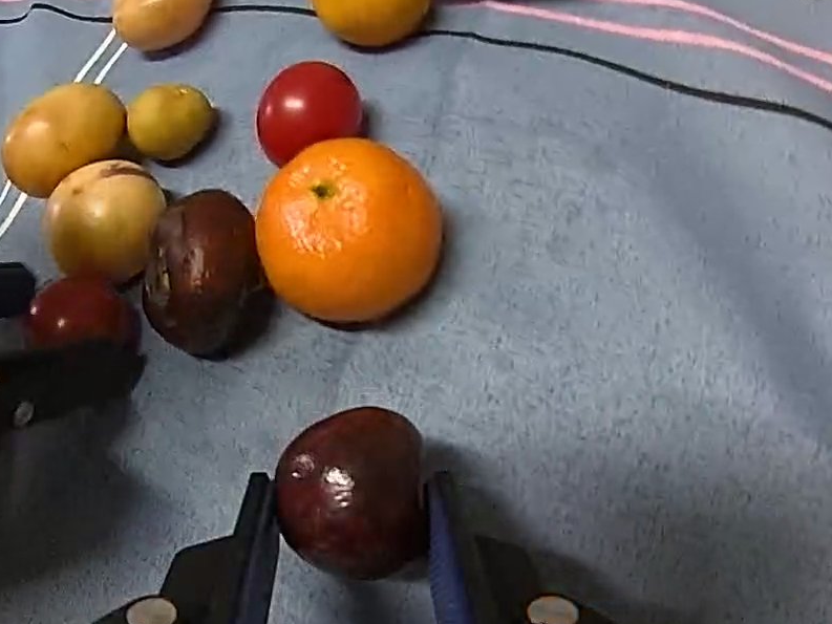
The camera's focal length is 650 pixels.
> With y measured downward from the top of the image, whose center has the higher y number, the red tomato near (x=308, y=112) or the dark red plum? Return JSON.
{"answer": "the dark red plum"}
> If the red tomato near (x=308, y=112) were moved to exactly where the dark red plum is, would it look bigger in the photo? Return JSON.
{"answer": "yes"}
